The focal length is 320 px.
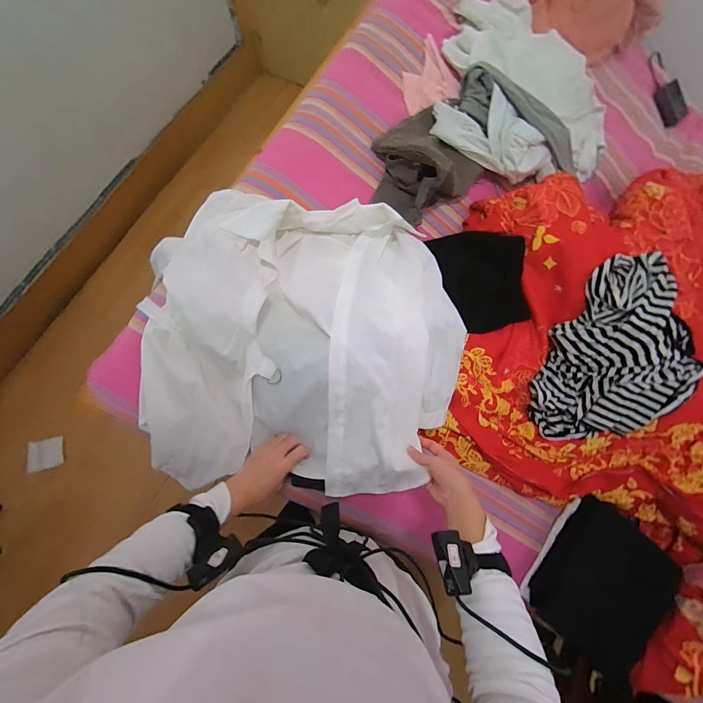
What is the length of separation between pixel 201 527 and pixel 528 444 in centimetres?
72.5

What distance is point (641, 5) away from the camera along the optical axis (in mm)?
875

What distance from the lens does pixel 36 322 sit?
138.8cm

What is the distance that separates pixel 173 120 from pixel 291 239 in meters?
1.503

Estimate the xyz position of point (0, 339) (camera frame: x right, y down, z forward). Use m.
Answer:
(-1.428, -0.051, 1.293)

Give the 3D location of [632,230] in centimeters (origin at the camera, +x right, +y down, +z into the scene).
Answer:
(69.8, -30.0, 78.8)

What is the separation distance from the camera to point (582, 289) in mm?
735

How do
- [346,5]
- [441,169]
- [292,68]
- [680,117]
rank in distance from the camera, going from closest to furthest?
[441,169]
[680,117]
[346,5]
[292,68]

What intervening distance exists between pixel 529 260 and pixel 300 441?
0.682m

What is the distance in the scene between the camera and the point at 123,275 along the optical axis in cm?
162.6

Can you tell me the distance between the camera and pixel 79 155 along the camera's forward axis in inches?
54.43

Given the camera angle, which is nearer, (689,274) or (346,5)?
(689,274)

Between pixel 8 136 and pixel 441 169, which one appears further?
pixel 8 136

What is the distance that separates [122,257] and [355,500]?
5.486 ft

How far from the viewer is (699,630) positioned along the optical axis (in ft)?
2.317

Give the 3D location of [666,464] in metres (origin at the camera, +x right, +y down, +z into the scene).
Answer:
(0.784, 0.281, 0.789)

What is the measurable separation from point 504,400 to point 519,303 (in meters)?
0.236

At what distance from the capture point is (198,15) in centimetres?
151.1

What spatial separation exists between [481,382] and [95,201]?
185.4 centimetres

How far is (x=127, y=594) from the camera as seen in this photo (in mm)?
340

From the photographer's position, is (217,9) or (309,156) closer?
(309,156)

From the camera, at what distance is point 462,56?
80.7 cm

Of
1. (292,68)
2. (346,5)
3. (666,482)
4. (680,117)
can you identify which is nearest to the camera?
(666,482)
